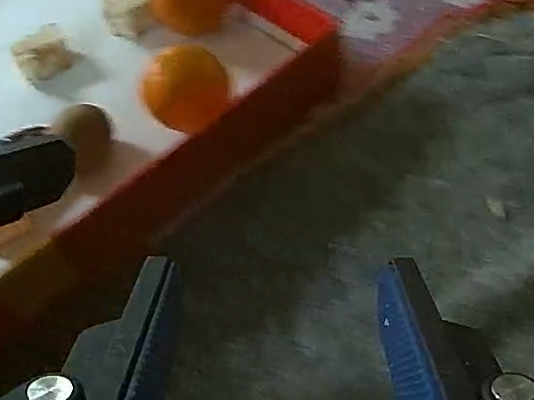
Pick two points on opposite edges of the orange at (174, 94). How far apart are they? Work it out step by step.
True size ≈ 3.0 cm
Endpoints: (151, 114), (219, 60)
Apparent size = sqrt((219 - 151)^2 + (114 - 60)^2) = 87 px
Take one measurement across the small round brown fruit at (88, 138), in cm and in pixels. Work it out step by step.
True size ≈ 2.5 cm
Endpoints: (70, 106), (104, 165)
Apparent size = sqrt((104 - 70)^2 + (165 - 106)^2) = 68 px
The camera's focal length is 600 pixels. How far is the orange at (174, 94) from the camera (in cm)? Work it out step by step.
Distance = focal length * true size / apparent size = 600 * 3.0 / 87 = 20.7 cm
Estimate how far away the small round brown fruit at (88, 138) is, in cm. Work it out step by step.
Distance = focal length * true size / apparent size = 600 * 2.5 / 68 = 22.1 cm
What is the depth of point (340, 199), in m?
0.195
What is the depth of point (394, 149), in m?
0.204
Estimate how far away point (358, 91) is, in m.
0.224
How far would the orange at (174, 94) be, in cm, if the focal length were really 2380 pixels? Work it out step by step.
Distance = focal length * true size / apparent size = 2380 * 3.0 / 87 = 82.1 cm
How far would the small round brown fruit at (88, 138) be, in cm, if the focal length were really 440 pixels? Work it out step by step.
Distance = focal length * true size / apparent size = 440 * 2.5 / 68 = 16.2 cm
